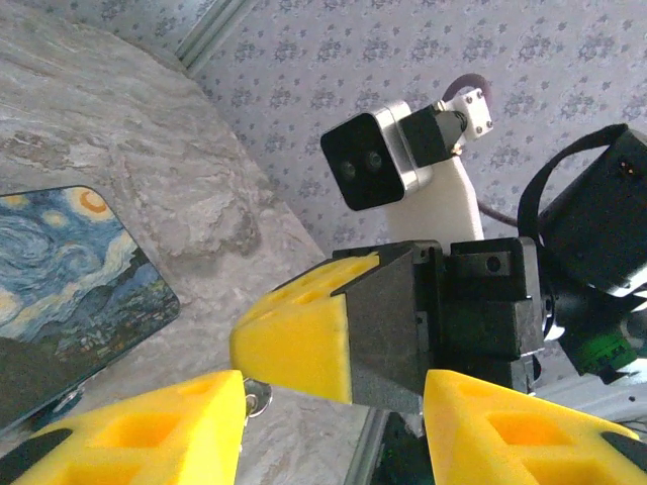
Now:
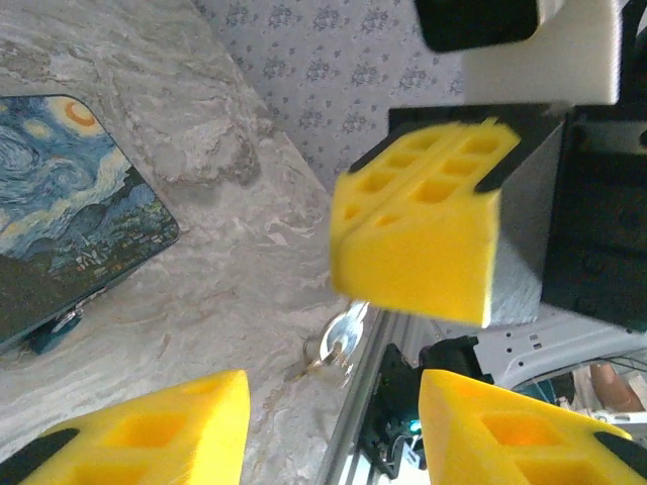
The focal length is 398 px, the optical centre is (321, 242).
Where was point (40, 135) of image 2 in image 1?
[56, 224]
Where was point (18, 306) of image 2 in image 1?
[24, 390]
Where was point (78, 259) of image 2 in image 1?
[83, 340]
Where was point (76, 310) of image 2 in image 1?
[77, 390]
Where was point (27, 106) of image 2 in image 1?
[47, 198]
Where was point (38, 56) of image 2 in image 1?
[60, 146]
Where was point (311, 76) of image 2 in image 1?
[310, 149]
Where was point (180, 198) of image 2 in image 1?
[183, 271]
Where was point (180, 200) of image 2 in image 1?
[183, 273]
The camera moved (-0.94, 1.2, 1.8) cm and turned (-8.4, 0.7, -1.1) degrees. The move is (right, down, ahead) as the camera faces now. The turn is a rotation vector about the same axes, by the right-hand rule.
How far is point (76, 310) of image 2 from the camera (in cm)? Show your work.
In image 1: (77, 390)
Lens distortion: small
Without the rotation = (77, 390) rotated by (8.4, -0.7, 1.1) degrees = (78, 323)
Parallax in y = 323 − 310 = 13 px
Pixels from centre = 323 − 242 = 81 px
Depth = (focal length × move down − pixels from centre × move ahead) / parallax = (398 × 1.2 − 81 × 1.8) / 13 = (477.6 − 145.8) / 13 = 331.8 / 13 = 25.5 cm
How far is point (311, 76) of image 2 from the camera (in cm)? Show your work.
In image 1: (310, 149)
Lens distortion: small
Without the rotation = (310, 149) rotated by (8.4, -0.7, 1.1) degrees = (307, 84)
Parallax in y = 84 − 76 = 8 px, too small to triangulate
Estimated depth ≈ 71.6 cm
